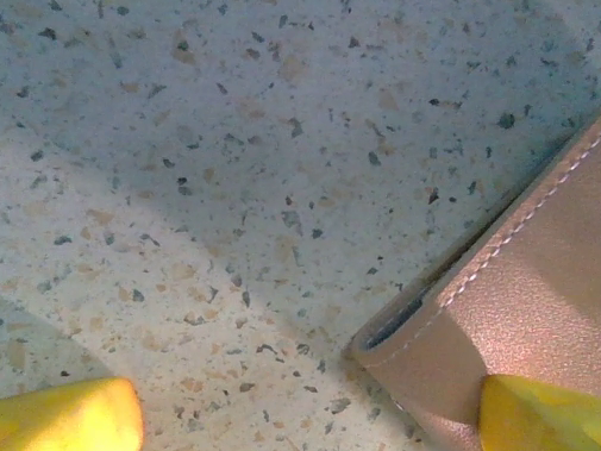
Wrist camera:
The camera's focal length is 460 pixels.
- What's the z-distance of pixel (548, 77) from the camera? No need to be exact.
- 10 centimeters
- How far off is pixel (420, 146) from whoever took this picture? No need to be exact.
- 10 centimeters
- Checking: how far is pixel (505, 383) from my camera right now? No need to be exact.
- 8 centimeters
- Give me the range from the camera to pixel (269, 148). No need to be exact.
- 9 centimeters
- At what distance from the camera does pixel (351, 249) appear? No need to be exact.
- 10 centimeters
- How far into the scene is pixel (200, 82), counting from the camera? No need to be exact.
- 9 centimeters
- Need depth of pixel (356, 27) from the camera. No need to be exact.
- 9 centimeters
